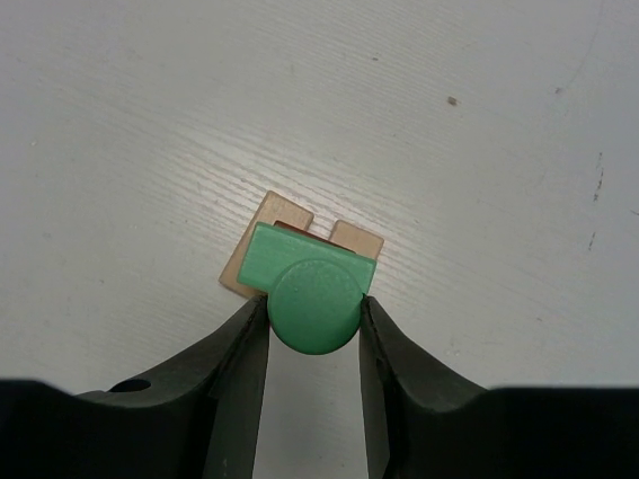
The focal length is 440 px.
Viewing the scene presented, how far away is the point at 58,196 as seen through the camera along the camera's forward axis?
0.258 meters

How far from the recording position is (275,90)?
0.897 ft

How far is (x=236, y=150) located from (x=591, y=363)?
25.7cm

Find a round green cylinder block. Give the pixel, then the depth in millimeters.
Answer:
(317, 309), 134 millimeters

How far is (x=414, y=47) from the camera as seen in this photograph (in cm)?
28.3

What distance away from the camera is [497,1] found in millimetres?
290

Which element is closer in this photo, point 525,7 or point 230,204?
point 230,204

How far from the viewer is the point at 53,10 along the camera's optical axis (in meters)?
0.269

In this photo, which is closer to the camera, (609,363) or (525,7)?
(609,363)

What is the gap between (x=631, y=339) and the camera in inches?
10.69

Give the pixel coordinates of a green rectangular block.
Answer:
[303,254]

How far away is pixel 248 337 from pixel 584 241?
10.02 inches

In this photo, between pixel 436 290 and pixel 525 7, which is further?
pixel 525 7

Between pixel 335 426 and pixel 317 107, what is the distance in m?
0.192

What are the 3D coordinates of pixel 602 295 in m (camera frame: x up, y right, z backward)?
(-0.036, 0.181, -0.273)

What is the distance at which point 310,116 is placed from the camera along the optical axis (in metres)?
0.273

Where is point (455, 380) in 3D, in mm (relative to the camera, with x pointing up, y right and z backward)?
(-25, 25, -78)

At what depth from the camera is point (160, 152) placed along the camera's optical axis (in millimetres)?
265

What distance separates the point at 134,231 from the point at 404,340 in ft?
0.670
